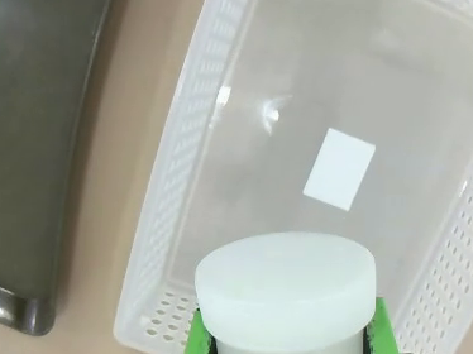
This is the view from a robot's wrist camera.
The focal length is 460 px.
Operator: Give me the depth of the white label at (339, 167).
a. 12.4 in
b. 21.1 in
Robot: a.
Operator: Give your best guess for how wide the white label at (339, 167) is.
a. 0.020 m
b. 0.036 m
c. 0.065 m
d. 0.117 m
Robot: b.
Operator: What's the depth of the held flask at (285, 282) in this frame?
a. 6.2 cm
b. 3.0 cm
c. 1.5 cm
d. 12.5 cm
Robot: d.
